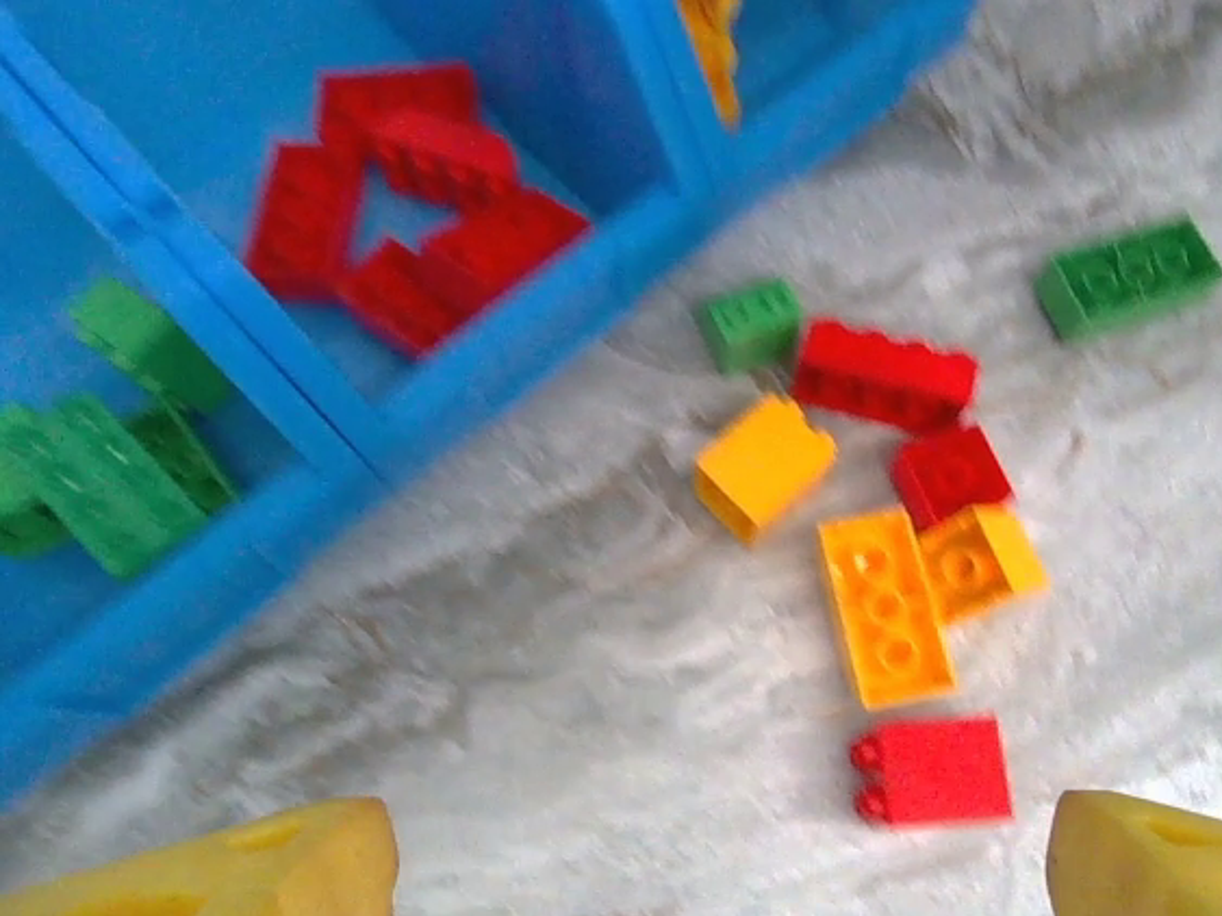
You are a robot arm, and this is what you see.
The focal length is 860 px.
### Moving the green lego @ (1112,283) only sideways to close the gap with the small red plastic brick @ (311,200), does it go left or right?
(A) left (B) right
A

### If a bug swapped left and right in a detector, which object would it wrongly call the left one, the small red plastic brick @ (311,200) or the green lego @ (1112,283)?
(A) the green lego (B) the small red plastic brick
A

### If this photo were rotated 180 degrees, would the red lego @ (934,771) end up right of centre?
(A) yes (B) no
B

### In top-left-origin pixel coordinates, would checking whether the y of the red lego @ (934,771) is below the y of the small red plastic brick @ (311,200) numerically return true?
(A) no (B) yes
A

### Suppose the photo fades out column by column, beginning on the right. Is the red lego @ (934,771) gone before the middle of the picture?
(A) no (B) yes
B

